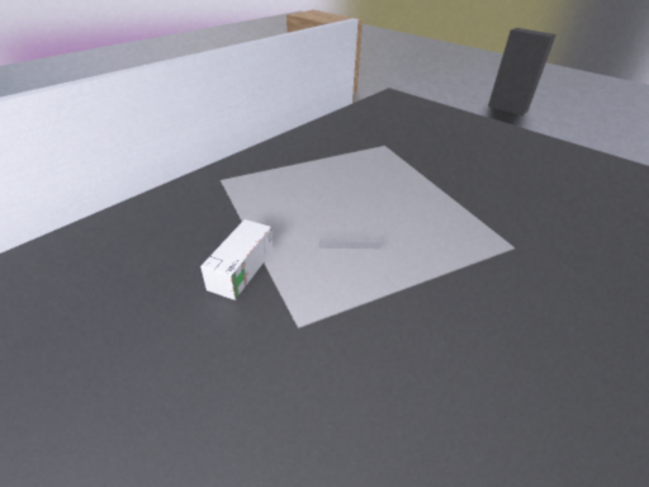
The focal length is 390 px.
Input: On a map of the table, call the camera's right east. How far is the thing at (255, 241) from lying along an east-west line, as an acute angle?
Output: 68°
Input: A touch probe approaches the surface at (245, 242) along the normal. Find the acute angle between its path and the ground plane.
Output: 90°
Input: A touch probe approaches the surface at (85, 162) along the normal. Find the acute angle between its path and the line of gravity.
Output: 90°
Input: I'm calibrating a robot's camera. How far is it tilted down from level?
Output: 40°
